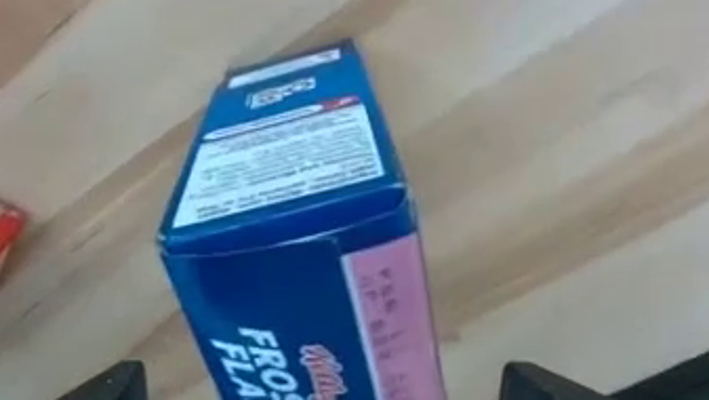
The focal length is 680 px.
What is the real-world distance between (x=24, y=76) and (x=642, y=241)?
0.218 metres

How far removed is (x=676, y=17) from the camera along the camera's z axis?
0.222 m

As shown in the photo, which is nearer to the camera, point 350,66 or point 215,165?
point 215,165

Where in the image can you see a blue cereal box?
(312, 287)

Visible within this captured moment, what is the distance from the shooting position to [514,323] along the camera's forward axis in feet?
0.872

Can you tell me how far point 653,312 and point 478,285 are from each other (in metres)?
0.067

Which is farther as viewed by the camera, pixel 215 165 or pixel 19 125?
pixel 19 125

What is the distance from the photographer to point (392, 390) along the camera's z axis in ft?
0.405

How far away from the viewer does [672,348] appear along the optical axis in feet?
0.902

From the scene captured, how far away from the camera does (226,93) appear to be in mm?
191

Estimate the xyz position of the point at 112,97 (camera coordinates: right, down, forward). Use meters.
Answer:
(-0.079, -0.033, 0.218)

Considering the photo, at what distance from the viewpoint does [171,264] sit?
4.52 inches

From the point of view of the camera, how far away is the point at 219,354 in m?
0.122

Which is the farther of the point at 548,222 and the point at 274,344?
the point at 548,222

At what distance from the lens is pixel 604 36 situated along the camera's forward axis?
22.3 centimetres

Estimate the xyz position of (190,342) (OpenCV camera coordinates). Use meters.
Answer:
(-0.065, 0.056, 0.259)

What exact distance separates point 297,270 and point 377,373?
0.084 feet

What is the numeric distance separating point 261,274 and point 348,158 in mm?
28
